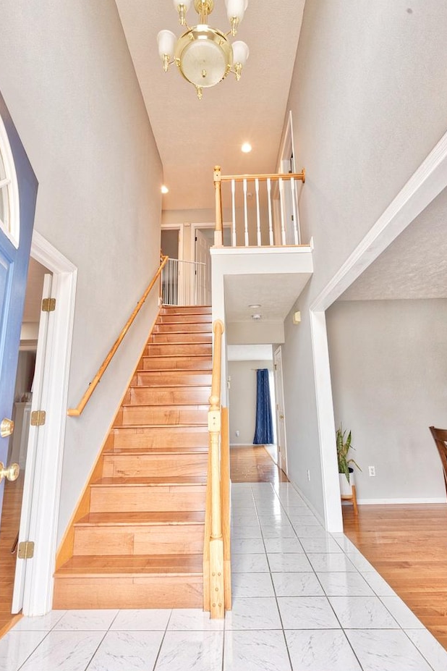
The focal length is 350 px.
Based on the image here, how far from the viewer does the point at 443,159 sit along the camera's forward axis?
1.31 meters

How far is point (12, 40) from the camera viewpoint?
1.75 m

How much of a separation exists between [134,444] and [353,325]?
2988mm

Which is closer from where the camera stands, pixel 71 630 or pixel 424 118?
pixel 424 118

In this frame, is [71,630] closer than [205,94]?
Yes

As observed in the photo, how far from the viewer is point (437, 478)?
409 centimetres

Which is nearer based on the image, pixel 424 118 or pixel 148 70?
pixel 424 118

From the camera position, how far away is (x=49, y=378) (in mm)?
2169

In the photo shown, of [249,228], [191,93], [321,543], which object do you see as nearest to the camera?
[321,543]

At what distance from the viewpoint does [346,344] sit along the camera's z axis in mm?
4415

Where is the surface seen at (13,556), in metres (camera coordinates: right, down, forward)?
(-1.58, 1.66, 2.64)

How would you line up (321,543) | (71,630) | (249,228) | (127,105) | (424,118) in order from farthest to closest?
(249,228) → (127,105) → (321,543) → (71,630) → (424,118)

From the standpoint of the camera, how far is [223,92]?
178 inches

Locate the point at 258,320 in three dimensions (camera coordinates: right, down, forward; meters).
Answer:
(0.55, -0.24, 5.52)

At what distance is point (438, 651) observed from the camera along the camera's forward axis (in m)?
1.61

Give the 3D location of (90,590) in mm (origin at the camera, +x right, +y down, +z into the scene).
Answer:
(-752, 1434, 1982)

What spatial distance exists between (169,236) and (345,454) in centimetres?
668

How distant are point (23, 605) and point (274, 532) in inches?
77.3

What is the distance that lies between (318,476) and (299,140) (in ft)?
12.1

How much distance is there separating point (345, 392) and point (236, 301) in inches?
69.0

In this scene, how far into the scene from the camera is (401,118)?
1618 millimetres

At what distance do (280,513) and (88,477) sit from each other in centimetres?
208

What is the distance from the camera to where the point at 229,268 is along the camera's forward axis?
3.56 meters
